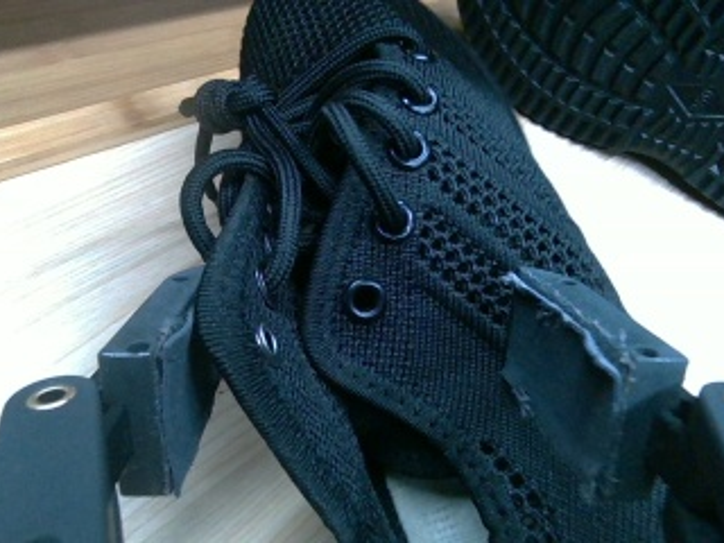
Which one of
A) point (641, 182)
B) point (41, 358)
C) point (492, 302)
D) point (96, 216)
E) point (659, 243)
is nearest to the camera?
point (492, 302)

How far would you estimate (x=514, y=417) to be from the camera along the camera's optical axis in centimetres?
10.5

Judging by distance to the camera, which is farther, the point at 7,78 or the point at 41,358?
the point at 7,78

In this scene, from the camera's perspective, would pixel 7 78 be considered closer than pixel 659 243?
Yes

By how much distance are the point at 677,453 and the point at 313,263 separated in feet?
0.233

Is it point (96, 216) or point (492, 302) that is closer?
point (492, 302)

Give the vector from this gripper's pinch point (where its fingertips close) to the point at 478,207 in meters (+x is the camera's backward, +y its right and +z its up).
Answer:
(-0.004, 0.026, 0.022)

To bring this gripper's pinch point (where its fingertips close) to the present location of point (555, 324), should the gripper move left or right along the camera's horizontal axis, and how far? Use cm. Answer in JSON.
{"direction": "right", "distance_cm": 3.2}

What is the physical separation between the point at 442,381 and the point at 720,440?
0.171 ft

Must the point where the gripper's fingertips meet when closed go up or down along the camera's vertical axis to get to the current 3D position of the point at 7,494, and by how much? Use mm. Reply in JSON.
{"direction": "down", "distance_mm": 18}

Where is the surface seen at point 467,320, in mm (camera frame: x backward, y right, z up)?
(-109, 23, -11)

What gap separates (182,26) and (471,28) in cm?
17.7

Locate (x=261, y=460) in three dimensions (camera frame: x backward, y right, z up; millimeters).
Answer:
(-166, -35, -65)

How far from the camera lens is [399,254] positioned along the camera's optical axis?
109 millimetres

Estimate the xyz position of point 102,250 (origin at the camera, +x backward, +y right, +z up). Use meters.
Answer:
(-0.194, -0.107, 0.009)

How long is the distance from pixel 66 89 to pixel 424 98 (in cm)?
20.0

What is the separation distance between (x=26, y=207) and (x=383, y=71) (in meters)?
0.168

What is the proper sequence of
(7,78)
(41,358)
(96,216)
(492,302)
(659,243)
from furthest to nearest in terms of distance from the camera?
(659,243) > (7,78) > (96,216) > (41,358) > (492,302)

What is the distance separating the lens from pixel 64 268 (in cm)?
18.5

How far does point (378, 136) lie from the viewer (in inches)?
4.49

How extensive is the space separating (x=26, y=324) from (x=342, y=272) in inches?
5.37

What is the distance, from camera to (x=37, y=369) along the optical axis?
162mm

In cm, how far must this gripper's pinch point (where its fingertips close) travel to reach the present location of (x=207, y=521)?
9.7

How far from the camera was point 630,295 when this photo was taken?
0.247m

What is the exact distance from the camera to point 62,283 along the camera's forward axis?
0.182m

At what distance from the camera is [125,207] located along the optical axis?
0.208m

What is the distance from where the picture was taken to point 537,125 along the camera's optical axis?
0.314 m
